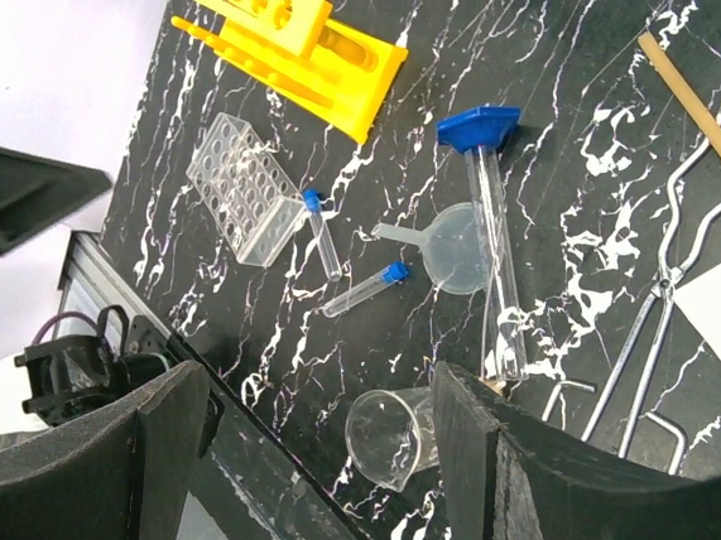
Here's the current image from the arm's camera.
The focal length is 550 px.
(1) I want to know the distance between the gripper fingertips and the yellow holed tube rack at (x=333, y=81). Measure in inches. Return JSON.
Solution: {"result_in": 14.4}
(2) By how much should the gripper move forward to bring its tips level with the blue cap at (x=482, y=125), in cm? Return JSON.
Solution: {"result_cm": 21.5}
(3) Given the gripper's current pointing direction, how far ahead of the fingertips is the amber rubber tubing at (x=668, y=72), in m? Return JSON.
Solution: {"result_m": 0.204}
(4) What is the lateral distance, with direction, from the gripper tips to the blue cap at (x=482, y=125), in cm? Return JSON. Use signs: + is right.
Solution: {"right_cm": 9.5}
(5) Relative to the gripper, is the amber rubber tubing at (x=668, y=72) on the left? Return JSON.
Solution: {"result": false}
